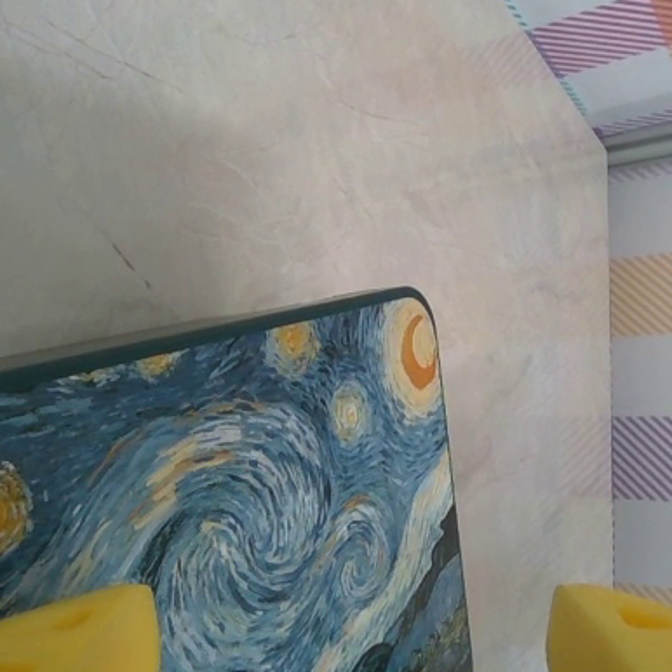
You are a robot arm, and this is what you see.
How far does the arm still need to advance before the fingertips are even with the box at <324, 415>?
Looks like 60 mm.
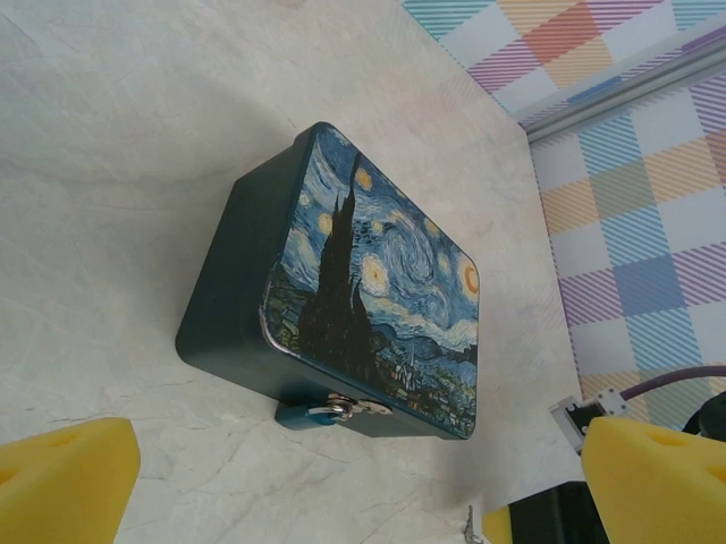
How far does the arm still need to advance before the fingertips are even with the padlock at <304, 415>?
Looks like 117 mm.
